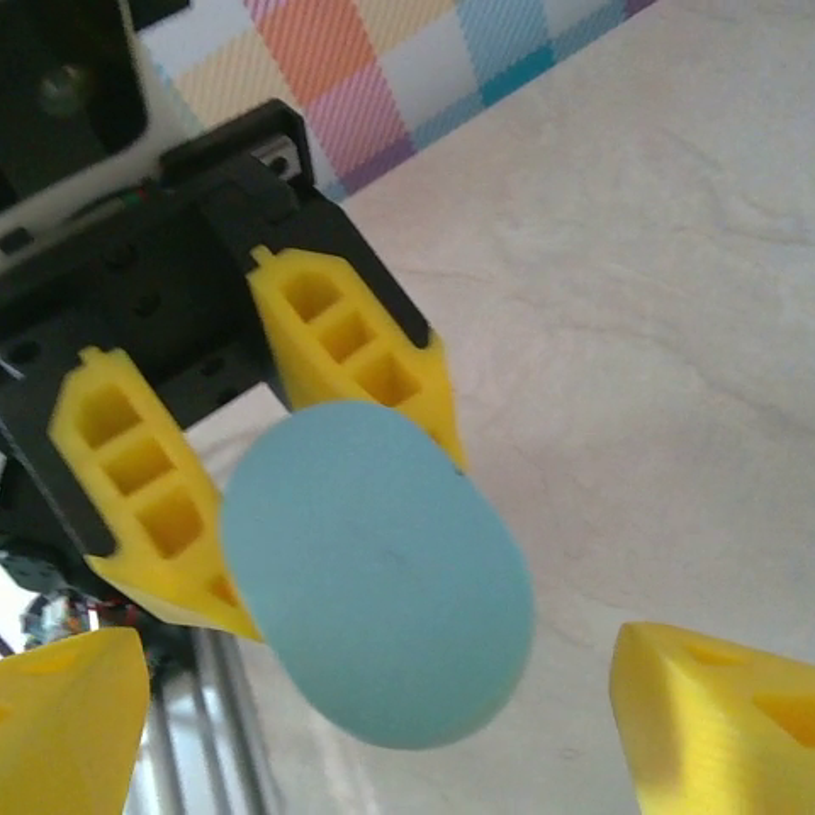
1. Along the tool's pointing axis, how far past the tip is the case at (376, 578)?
0.4 inches
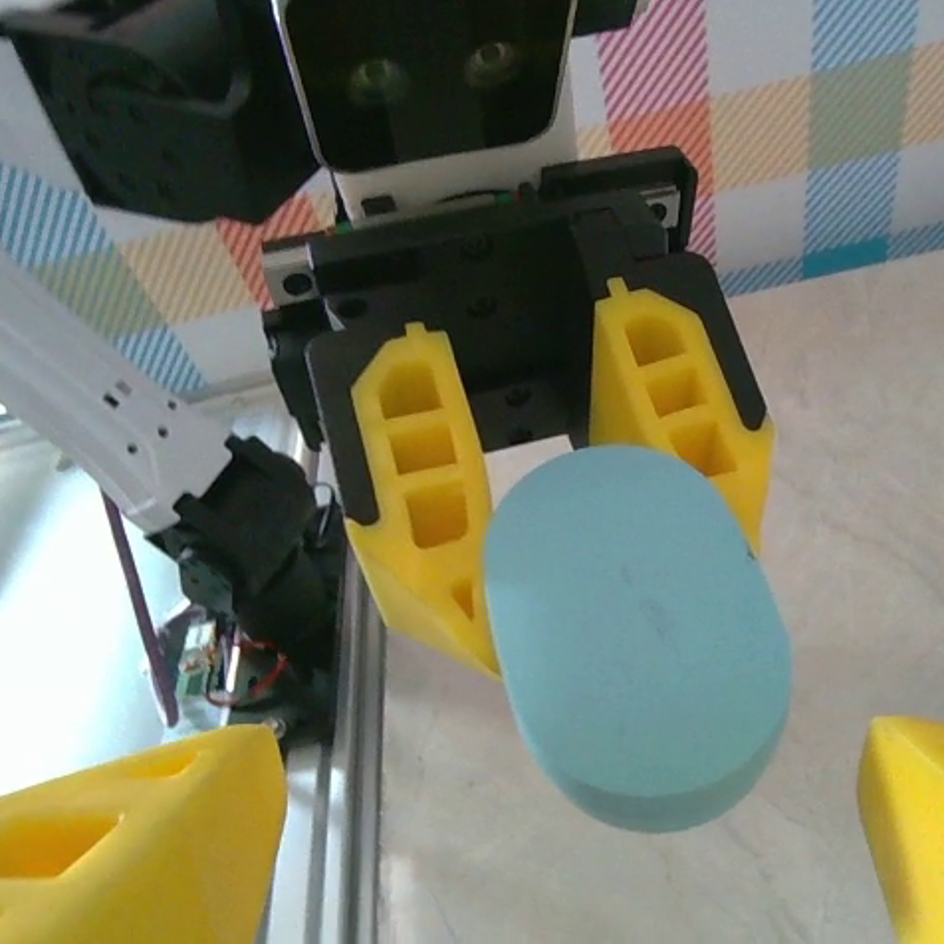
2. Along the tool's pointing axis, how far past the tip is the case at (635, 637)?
0.7 inches
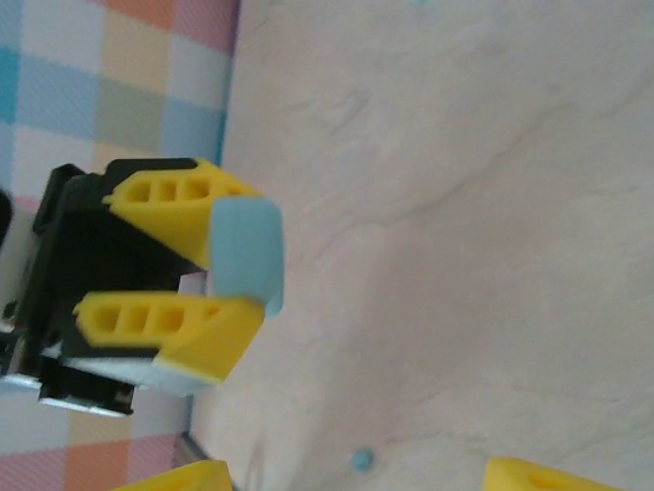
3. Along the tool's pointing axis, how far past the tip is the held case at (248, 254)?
3.6 inches
